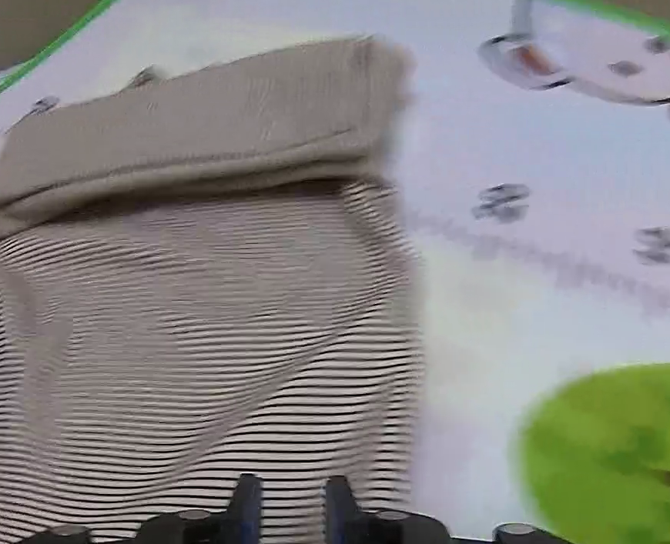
### Quick check: how far is the spot at pixel 347,328 from the green-edged play mat at 591,233? Use a full sentence.
The estimated distance from the green-edged play mat at 591,233 to the spot at pixel 347,328 is 14.5 cm.

### How far away from the viewer does the green-edged play mat at 591,233 sit? Use a full sentence.
From the viewpoint of this photo, the green-edged play mat at 591,233 is 28.1 cm away.

### Can you estimate how far the spot at pixel 319,245 is from the spot at pixel 94,15? Use a full sentence.
The direct distance between the spot at pixel 94,15 and the spot at pixel 319,245 works out to 38.6 cm.

### Which one is deeper in the image, the spot at pixel 347,328 or the spot at pixel 121,36? Use a full sentence.
Ranking the spot at pixel 121,36 and the spot at pixel 347,328 by depth, the farther comes out as the spot at pixel 121,36.

### For this image, determine the depth of the spot at pixel 313,11. Use a full sentence.
The spot at pixel 313,11 sits 44.2 cm from the camera.

